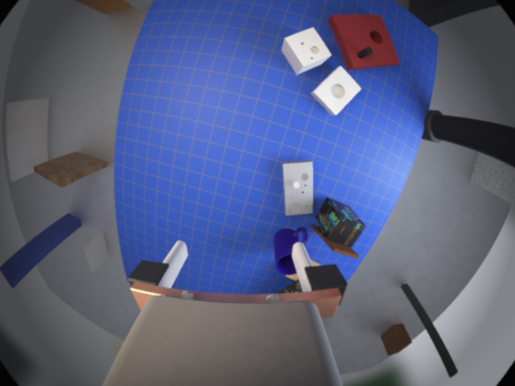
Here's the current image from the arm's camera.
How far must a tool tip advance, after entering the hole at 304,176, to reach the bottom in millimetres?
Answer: 6 mm.
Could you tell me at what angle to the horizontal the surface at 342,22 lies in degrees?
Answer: 0°.
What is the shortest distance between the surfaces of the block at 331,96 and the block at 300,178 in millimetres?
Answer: 108 mm.
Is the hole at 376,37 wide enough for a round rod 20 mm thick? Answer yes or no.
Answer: Yes.
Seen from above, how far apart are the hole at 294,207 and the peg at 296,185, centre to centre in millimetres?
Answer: 56 mm.
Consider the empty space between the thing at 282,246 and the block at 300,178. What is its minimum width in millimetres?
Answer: 30 mm.
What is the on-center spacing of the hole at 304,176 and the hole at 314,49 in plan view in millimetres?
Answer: 249 mm.
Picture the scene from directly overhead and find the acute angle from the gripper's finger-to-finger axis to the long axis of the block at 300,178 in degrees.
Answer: 84°.
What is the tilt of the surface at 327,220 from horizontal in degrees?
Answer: 90°.
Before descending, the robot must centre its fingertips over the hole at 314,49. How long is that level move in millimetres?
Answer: 239 mm.
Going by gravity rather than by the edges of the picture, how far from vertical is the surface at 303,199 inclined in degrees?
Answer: 89°.
